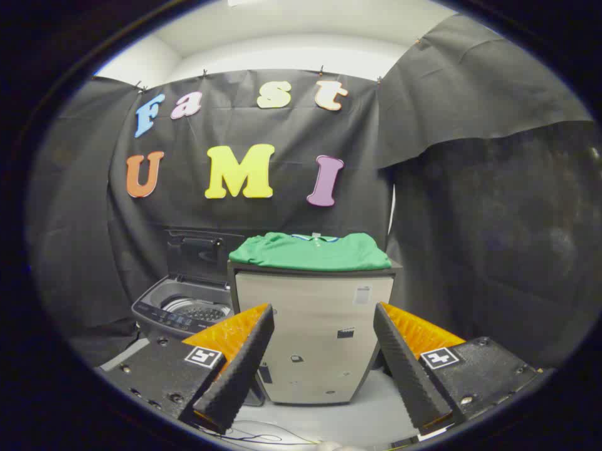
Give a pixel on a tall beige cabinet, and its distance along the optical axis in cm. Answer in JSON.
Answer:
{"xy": [313, 332], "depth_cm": 44.6}

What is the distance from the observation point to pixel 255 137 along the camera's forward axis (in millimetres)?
933

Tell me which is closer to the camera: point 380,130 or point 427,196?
point 427,196

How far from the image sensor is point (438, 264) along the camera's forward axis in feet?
2.046

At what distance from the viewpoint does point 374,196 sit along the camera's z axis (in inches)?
37.46

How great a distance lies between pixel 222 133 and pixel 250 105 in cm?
23.7

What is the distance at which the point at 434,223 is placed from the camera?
0.648 m

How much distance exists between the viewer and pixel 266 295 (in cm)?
42.9

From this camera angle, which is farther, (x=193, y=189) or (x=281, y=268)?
(x=193, y=189)

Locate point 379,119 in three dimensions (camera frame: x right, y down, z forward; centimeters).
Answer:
(41.5, -69.3, 92.4)

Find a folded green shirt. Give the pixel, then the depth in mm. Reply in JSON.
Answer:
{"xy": [311, 250], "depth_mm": 505}

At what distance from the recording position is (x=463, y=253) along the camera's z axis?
0.498 metres

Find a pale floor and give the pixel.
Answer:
(353, 417)

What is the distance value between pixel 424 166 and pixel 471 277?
53.5 cm

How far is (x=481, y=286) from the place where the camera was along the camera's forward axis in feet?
1.349

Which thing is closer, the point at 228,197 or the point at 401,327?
the point at 401,327

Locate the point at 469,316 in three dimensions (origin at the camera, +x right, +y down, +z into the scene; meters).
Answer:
(0.561, 0.365, 0.432)

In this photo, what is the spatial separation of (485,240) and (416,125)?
0.551m

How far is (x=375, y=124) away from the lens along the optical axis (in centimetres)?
94.5

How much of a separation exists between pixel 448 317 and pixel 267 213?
971 millimetres

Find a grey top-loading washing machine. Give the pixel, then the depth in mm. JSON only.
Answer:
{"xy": [181, 310], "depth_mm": 577}
